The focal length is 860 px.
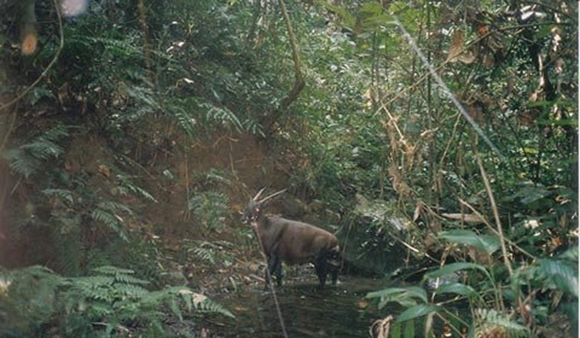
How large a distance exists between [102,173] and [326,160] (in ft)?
10.7

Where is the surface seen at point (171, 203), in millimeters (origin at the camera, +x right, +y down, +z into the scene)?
(-1141, 336, 8250)

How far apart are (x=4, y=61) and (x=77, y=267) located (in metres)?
1.95

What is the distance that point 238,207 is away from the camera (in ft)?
29.2

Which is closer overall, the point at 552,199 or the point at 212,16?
the point at 552,199

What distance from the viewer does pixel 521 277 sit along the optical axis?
133 inches

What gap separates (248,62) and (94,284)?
200 inches

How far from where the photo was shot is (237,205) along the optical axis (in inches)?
352

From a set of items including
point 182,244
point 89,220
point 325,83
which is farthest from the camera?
point 325,83

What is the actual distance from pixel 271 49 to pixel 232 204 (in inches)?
69.1

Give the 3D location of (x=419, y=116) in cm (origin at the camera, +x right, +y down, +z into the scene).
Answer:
(78, -32, 520)

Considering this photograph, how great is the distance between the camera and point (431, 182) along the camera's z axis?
469cm

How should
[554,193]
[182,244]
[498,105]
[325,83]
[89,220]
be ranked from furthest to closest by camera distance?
[325,83] → [182,244] → [89,220] → [498,105] → [554,193]

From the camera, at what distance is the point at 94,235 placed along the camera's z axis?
5.94m

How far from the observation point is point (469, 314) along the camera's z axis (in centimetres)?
530

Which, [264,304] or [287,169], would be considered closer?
[264,304]

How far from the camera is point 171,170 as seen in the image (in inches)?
326

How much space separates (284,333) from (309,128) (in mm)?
4087

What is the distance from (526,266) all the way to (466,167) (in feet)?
4.44

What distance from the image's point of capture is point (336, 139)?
936 centimetres

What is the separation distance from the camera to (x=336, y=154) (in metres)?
9.47

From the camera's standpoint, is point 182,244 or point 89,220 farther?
point 182,244

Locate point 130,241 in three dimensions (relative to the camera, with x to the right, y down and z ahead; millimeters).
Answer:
(-1069, 488, 5758)
